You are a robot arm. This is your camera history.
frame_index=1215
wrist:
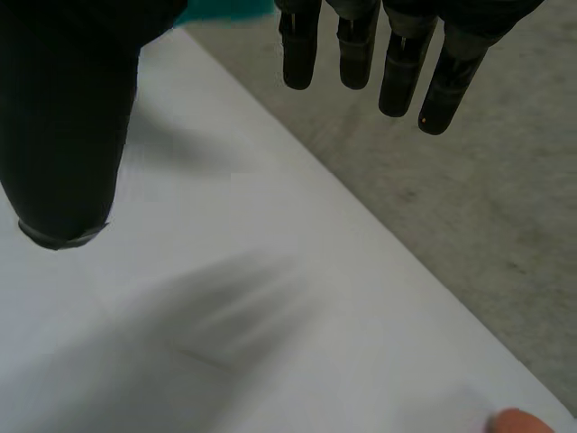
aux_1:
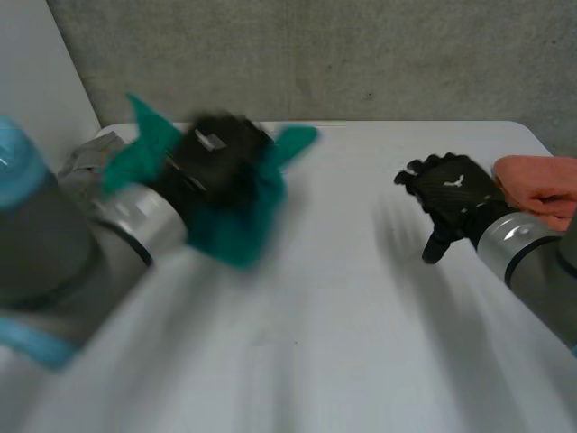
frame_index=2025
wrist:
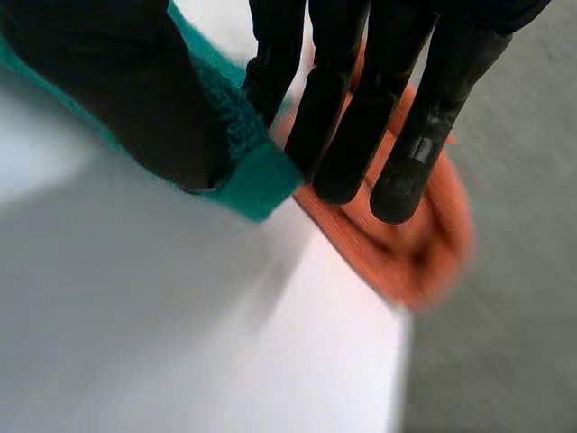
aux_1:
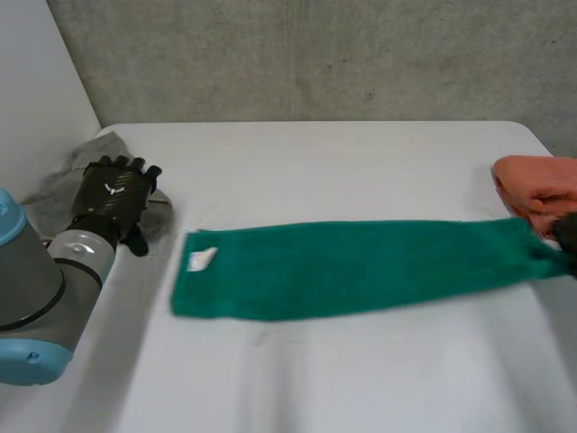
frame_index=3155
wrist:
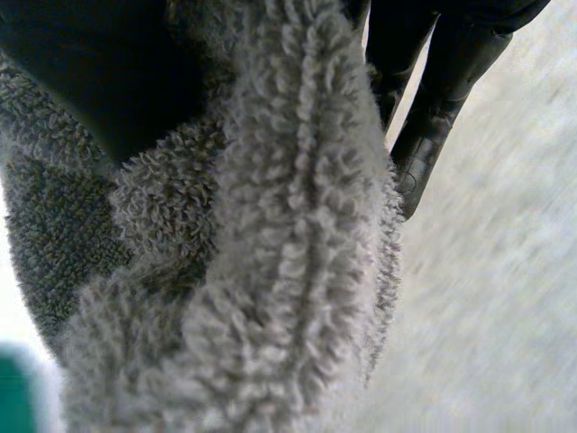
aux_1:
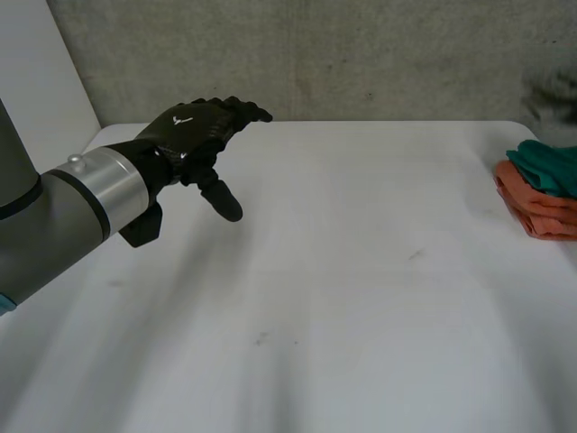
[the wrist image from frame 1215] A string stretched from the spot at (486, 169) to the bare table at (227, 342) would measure 0.520 meters.
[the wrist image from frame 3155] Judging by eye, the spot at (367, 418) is 0.481 meters from the camera.
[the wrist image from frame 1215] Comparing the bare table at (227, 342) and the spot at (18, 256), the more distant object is the bare table at (227, 342).
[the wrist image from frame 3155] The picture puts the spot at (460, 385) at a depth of 0.475 meters.
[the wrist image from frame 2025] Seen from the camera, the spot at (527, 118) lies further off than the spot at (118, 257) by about 0.427 meters.
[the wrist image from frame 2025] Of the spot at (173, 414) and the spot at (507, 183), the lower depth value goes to the spot at (173, 414).
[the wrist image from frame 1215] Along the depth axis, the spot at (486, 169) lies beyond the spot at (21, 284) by 0.376 meters.
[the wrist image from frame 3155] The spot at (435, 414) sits 0.475 meters from the camera.
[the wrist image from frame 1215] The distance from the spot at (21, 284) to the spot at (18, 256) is 0.020 meters.
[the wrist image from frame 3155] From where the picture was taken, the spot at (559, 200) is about 0.487 meters away.
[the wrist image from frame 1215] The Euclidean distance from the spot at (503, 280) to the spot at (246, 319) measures 0.500 meters.
